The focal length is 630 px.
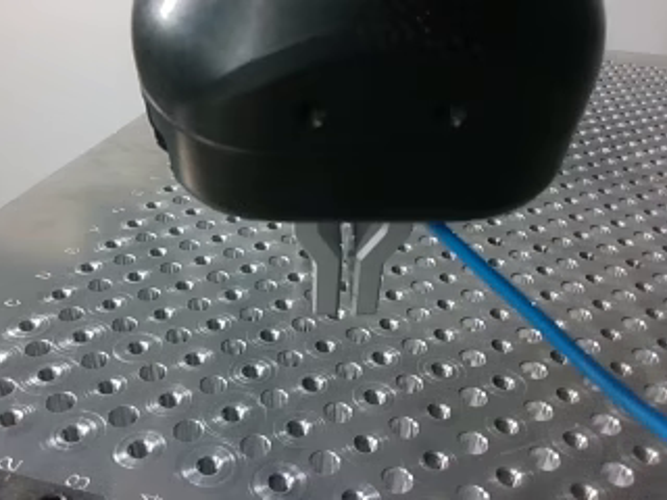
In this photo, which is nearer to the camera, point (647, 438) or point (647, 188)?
point (647, 438)

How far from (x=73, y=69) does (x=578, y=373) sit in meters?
1.331

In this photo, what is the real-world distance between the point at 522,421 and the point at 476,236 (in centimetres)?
12.0

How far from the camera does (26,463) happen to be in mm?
164

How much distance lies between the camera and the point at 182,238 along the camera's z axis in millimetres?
275

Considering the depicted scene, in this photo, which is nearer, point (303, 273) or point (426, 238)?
point (303, 273)

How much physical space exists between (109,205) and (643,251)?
0.250 metres

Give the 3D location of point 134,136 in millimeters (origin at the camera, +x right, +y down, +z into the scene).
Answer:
(-119, -68, 375)

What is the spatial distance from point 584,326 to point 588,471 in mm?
74

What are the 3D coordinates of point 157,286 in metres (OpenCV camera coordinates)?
(-0.068, 0.014, 0.241)

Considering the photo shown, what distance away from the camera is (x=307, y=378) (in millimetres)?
205

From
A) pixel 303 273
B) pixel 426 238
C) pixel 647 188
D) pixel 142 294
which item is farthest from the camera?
pixel 647 188

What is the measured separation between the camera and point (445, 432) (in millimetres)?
190

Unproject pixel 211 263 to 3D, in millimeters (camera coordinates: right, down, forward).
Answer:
(-50, 6, 259)

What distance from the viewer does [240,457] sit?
173 millimetres

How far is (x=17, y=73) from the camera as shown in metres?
1.346

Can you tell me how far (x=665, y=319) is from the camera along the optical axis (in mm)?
253

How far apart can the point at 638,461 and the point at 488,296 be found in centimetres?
8.6

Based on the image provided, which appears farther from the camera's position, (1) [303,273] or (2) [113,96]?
(2) [113,96]

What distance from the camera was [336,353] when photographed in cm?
21.7

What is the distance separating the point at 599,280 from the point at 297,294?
0.427 feet

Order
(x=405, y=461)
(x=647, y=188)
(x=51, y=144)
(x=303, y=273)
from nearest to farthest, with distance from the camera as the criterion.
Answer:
(x=405, y=461) → (x=303, y=273) → (x=647, y=188) → (x=51, y=144)

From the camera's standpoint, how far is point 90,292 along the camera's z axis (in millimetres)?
234
